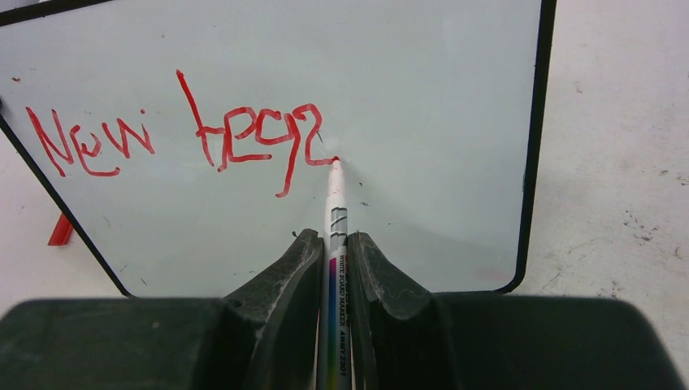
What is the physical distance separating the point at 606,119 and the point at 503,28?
0.609 feet

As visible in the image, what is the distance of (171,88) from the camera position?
18.2cm

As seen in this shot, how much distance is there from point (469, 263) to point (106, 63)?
9.30 inches

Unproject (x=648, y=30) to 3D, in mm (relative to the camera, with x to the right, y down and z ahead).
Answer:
(256, -137, 291)

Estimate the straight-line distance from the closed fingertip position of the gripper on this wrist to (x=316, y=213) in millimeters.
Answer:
68

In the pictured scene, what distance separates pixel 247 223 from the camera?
224 millimetres

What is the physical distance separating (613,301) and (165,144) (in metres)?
0.21

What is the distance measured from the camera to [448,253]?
224 mm

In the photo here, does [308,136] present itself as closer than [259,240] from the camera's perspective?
Yes

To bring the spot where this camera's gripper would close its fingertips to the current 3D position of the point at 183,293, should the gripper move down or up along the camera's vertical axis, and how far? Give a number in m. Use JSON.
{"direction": "down", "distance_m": 0.057}

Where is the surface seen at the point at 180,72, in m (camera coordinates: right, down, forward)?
(-0.081, -0.061, 0.177)

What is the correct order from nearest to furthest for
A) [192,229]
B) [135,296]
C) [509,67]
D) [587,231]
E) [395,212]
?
[509,67] < [395,212] < [192,229] < [587,231] < [135,296]

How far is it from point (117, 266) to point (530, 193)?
0.930 ft

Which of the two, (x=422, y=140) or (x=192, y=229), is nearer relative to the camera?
(x=422, y=140)

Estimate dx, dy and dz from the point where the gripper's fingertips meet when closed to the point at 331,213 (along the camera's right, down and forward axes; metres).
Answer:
(-0.001, -0.010, 0.003)

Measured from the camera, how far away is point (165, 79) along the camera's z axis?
0.588 feet

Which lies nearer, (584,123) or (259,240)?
(259,240)

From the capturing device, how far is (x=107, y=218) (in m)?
0.23

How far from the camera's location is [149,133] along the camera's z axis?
0.20 metres

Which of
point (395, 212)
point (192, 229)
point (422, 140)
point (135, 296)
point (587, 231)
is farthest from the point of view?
point (135, 296)

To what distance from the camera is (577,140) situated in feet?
0.90

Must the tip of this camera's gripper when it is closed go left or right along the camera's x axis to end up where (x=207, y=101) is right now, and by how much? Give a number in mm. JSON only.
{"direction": "left", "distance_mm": 67}

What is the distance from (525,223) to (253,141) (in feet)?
0.53

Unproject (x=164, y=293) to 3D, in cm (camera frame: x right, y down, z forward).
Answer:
(-13.6, 7.6, 26.8)

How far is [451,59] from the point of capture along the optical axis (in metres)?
0.16

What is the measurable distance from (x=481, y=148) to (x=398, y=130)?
0.145ft

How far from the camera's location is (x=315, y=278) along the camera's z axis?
103 millimetres
